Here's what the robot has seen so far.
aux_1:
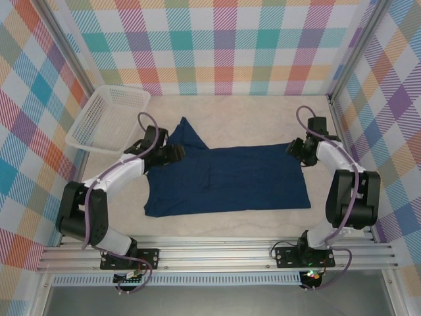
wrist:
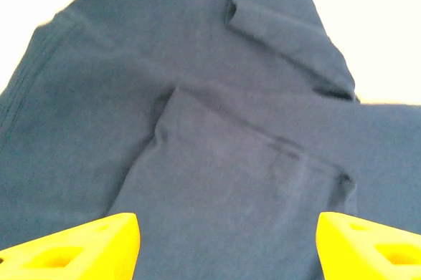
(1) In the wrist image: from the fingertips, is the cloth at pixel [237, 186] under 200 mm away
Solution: yes
